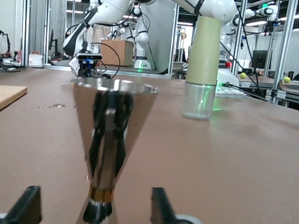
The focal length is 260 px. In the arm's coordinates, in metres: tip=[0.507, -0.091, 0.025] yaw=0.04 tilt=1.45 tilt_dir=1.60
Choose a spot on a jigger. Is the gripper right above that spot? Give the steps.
Jigger: at (111, 138)
Spot straight below the gripper: (96, 197)
Error right in the image ≈ 0.006 m
Error up in the image ≈ -0.027 m (measured parallel to the ground, though from here the point appears above the landing spot)
Image right, in the arm's axes = (cos(yaw), sin(yaw)) = (cos(0.04), sin(0.04)) = (0.999, 0.040)
Image up, in the arm's axes = (-sin(yaw), cos(yaw)) = (-0.040, 0.999)
Move = error right · image right + error up · image up = 0.006 · (0.999, 0.040) + (-0.027) · (-0.040, 0.999) = (0.007, -0.027) m
Goal = tip + move = (0.507, -0.091) + (0.007, -0.027) = (0.514, -0.118) m
Distance to move = √(0.007² + (-0.027)²) = 0.028 m
Lined up (within 0.02 m)? 0.028 ≥ 0.02, so no
